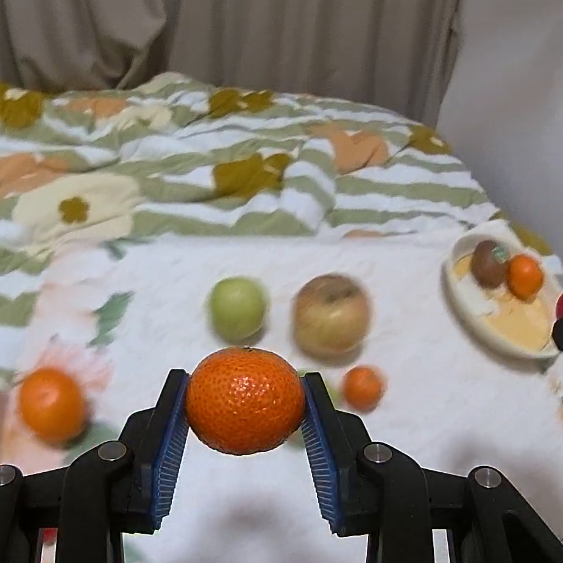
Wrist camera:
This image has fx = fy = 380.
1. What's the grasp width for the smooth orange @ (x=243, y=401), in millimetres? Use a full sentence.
The width across the smooth orange @ (x=243, y=401) works out to 34 mm.
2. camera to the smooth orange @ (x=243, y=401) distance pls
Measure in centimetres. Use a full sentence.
The smooth orange @ (x=243, y=401) appears at a camera distance of 9.6 cm.
